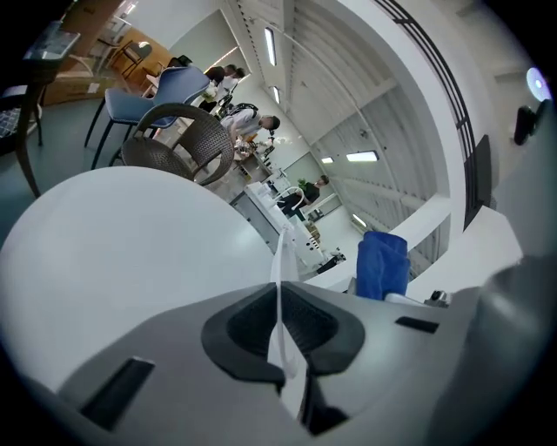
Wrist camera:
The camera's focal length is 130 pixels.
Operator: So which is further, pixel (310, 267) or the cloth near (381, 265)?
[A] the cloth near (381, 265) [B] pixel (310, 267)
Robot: [B] pixel (310, 267)
